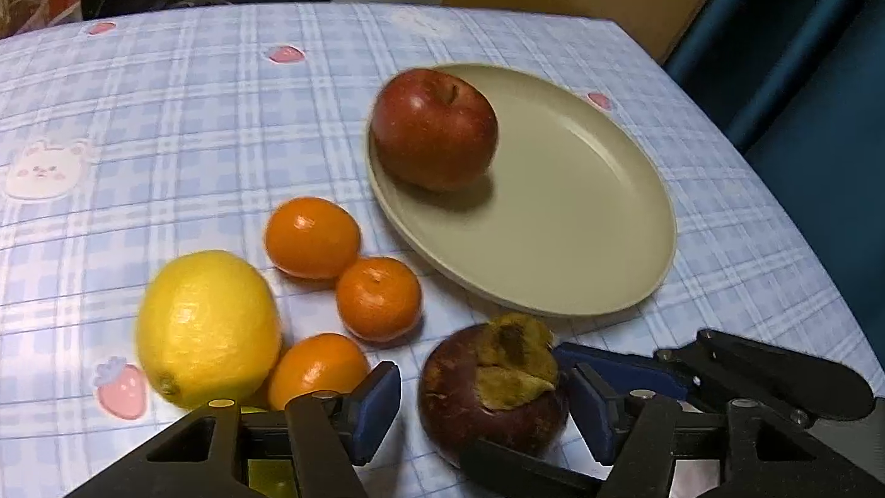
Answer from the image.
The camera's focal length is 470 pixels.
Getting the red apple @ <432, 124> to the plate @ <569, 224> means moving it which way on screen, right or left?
right
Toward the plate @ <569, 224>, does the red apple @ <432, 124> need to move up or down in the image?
down
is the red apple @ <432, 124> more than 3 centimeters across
Yep
